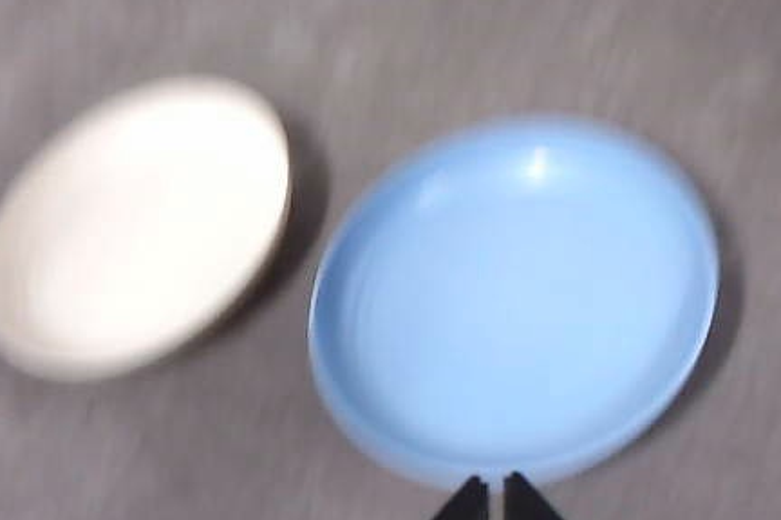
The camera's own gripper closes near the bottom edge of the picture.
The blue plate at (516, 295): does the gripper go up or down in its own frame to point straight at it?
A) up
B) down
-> B)
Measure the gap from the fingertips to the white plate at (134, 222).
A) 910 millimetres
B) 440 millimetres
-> B)
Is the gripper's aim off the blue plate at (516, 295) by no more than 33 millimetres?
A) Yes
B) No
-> B)
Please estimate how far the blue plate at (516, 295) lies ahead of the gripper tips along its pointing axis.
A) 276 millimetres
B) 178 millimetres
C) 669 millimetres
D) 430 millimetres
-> A)
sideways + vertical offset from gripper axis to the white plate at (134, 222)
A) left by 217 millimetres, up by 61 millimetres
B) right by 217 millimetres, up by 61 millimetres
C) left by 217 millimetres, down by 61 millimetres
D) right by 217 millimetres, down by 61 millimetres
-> C)
